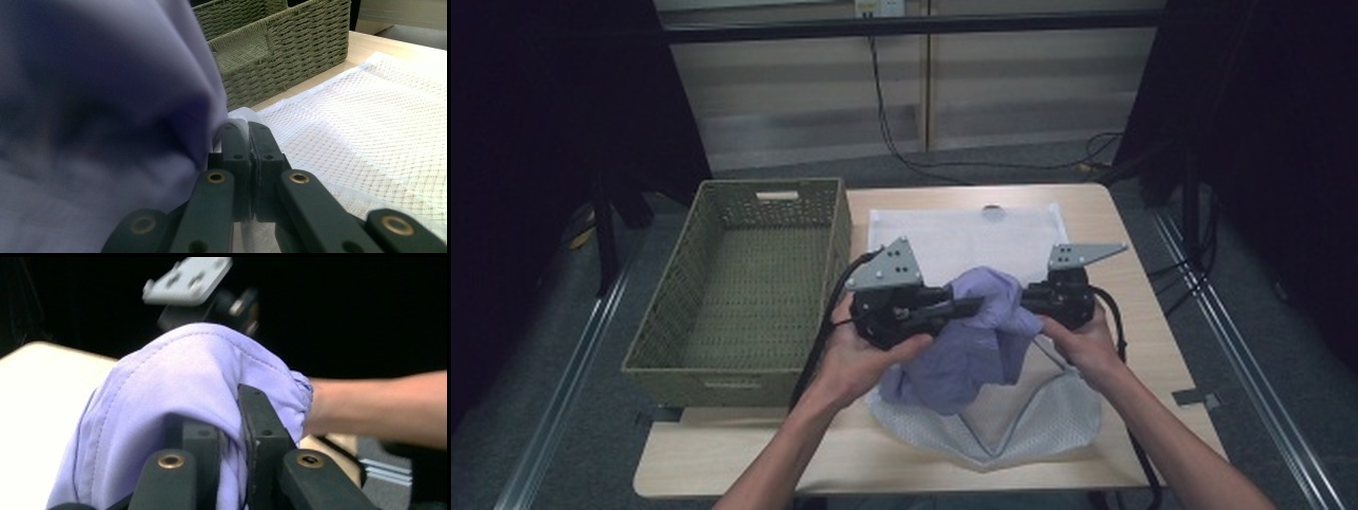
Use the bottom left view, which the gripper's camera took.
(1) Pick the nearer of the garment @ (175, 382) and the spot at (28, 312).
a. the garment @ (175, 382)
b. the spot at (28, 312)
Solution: a
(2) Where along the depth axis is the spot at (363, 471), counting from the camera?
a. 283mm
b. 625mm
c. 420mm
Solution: c
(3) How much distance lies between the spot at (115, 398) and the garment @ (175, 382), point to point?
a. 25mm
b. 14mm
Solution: a
